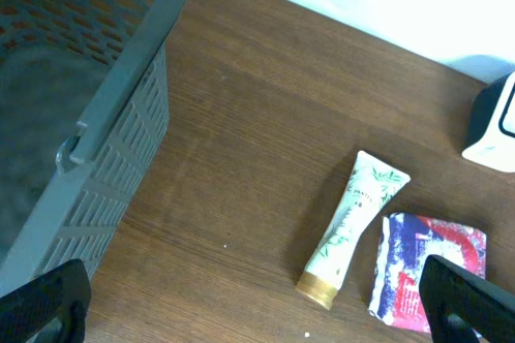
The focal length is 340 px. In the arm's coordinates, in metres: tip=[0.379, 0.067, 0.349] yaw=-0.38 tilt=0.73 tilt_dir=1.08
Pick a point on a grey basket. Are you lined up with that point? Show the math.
Grey basket: at (39, 105)
Going straight down, the gripper lands at: (226, 254)
Gap right in the image: about -0.246 m
Gap up in the image: about 0.181 m
Image right, in the arm's axes = (cos(yaw), sin(yaw)) = (cos(-0.38), sin(-0.38)) = (0.929, -0.371)
Image up, in the arm's axes = (-sin(yaw), cos(yaw)) = (0.371, 0.929)
Move = gap right * image right + gap up * image up = -0.246 * (0.929, -0.371) + 0.181 * (0.371, 0.929) = (-0.161, 0.259) m
Goal = tip + move = (0.379, 0.067) + (-0.161, 0.259) = (0.218, 0.326) m
Length of the move = sqrt((-0.161)^2 + 0.259^2) = 0.305 m
Lined up (within 0.02 m)? 0.305 >= 0.02, so no
